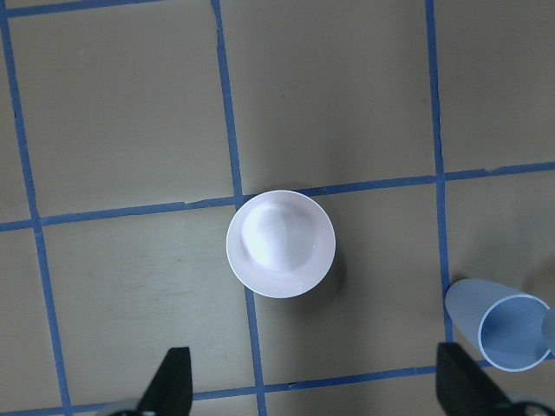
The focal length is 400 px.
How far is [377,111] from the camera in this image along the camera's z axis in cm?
46.7

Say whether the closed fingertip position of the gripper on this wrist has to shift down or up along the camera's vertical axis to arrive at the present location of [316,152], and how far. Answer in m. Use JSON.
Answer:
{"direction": "up", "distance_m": 0.124}

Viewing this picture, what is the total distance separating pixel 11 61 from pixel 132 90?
0.139 m

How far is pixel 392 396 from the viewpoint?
50.3 centimetres

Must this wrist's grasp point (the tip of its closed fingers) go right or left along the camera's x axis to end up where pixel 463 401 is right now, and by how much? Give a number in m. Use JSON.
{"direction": "right", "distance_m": 0.044}

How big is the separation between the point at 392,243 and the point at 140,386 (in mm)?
354

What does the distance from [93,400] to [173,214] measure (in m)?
0.255

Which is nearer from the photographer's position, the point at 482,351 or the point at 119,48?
the point at 482,351

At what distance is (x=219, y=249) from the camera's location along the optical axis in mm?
480

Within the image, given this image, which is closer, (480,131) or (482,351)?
(482,351)

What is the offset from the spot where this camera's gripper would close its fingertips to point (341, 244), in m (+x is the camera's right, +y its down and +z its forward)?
(0.061, -0.015, 0.322)

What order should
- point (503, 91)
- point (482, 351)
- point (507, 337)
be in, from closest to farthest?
1. point (482, 351)
2. point (507, 337)
3. point (503, 91)

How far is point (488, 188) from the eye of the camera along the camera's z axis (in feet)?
1.571

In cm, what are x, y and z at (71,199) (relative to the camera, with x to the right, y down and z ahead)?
(-24.4, -1.2, 47.1)

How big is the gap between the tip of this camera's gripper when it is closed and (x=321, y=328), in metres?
0.345

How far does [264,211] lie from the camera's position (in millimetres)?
472

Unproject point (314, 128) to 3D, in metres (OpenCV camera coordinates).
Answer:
(0.040, -0.094, 0.468)

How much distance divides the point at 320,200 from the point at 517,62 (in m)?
0.278

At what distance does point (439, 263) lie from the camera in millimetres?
487

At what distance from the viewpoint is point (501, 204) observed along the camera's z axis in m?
0.481

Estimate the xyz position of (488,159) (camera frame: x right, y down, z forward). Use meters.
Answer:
(0.247, -0.059, 0.475)

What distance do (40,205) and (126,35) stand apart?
0.221m

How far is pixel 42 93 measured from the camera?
1.502ft

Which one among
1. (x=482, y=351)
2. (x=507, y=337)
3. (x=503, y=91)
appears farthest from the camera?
(x=503, y=91)

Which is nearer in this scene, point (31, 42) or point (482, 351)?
point (482, 351)

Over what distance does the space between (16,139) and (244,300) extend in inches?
12.76

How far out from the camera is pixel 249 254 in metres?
0.475
